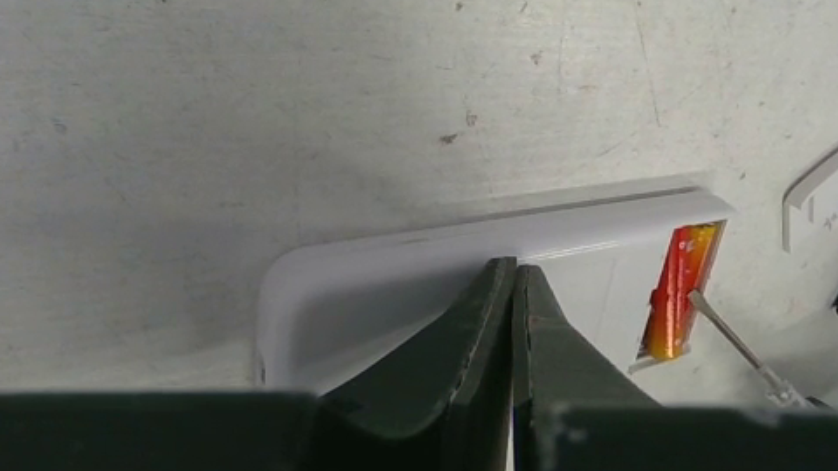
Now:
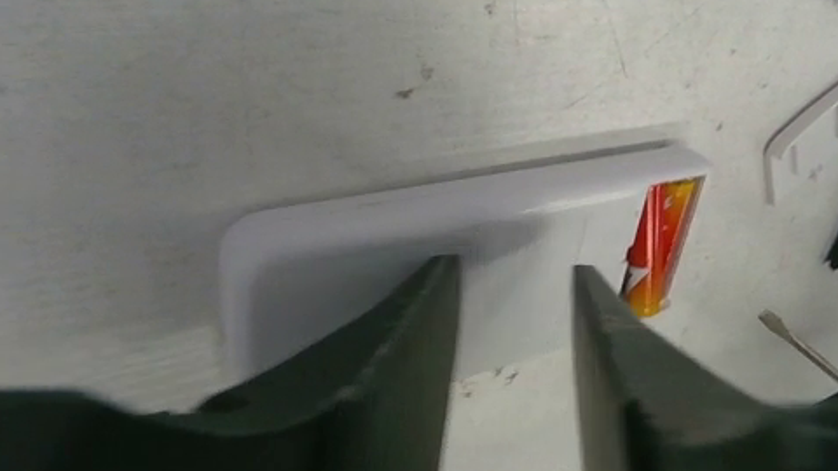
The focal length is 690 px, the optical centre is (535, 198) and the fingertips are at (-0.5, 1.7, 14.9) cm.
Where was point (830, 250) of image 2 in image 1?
[837, 296]
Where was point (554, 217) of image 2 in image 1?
[583, 257]
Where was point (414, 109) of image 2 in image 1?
[456, 153]
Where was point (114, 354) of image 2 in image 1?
[146, 386]
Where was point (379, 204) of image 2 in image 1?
[419, 247]
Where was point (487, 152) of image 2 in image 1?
[523, 196]
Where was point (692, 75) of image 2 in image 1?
[721, 126]
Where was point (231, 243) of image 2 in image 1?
[272, 278]
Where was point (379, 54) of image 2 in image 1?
[427, 101]
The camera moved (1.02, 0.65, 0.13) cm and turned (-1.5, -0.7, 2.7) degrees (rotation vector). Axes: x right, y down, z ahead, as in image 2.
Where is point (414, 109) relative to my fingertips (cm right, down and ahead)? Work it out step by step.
In image 1: (456, 153)
Lens distortion: small
Without the rotation = (456, 153) rotated by (1.5, 0.7, -2.7) degrees = (462, 138)
Disparity in x = 462 - 414 = 48 px
Pixels from centre = 462 - 535 = -73 px
Depth = (focal length * move right - pixels from centre * move ahead) / disparity = (690 * 1.02 - (-73) * 0.13) / 48 = (703.8 - (-9.49)) / 48 = 713.29 / 48 = 14.9 cm
Right of the camera = (x - centre x) * depth / focal length = (414 - 535) * 14.9 / 690 = -2.6 cm
Down from the camera = (y - centre y) * depth / focal length = (109 - 198) * 14.9 / 690 = -1.9 cm
Offset = (right, down, depth) - fingertips = (-2.6, -1.9, 14.9) - (-0.5, 1.7, 14.9) = (-2.1, -3.6, 0.0) cm
Would the fingertips close on that exact spot? no
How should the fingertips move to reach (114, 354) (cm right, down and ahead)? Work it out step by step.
In image 1: (146, 386)
Lens distortion: small
Without the rotation = (146, 386) rotated by (1.5, 0.7, -2.7) degrees = (168, 383)
Disparity in x = 168 - 114 = 54 px
Pixels from centre = 168 - 535 = -367 px
Depth = (focal length * move right - pixels from centre * move ahead) / disparity = (690 * 1.02 - (-367) * 0.13) / 54 = (703.8 - (-47.71)) / 54 = 751.51 / 54 = 13.9 cm
Right of the camera = (x - centre x) * depth / focal length = (114 - 535) * 13.9 / 690 = -8.5 cm
Down from the camera = (y - centre y) * depth / focal length = (354 - 198) * 13.9 / 690 = 3.1 cm
Offset = (right, down, depth) - fingertips = (-8.5, 3.1, 13.9) - (-0.5, 1.7, 14.9) = (-8.0, 1.4, -1.0) cm
Would the fingertips close on that exact spot? no
